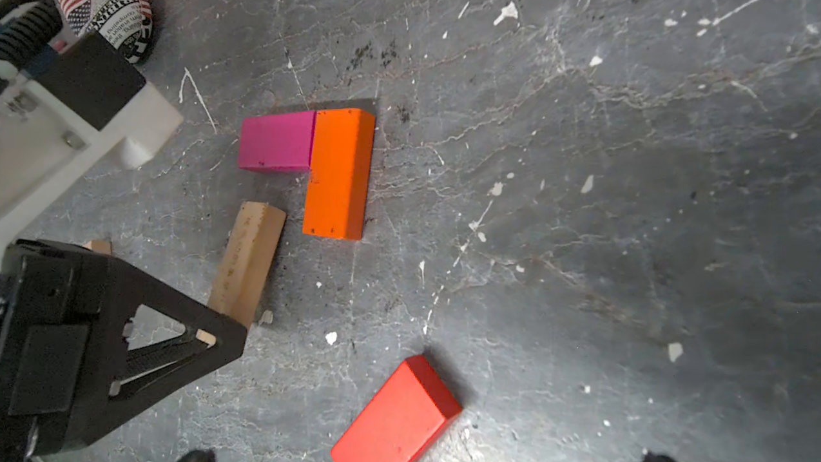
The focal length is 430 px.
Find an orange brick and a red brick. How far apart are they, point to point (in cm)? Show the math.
Orange brick: pixel (339, 173), depth: about 21.3 cm
Red brick: pixel (396, 430), depth: about 18.3 cm
Gap across the image: about 10.9 cm
Depth gap = 21.3 - 18.3 = 3.0 cm
Total distance = sqrt(gap across the image^2 + depth gap^2) = sqrt(10.9^2 + 3.0^2) = 11.3 cm
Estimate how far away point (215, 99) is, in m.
0.299
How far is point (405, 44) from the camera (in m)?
0.218
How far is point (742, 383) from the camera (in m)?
0.136
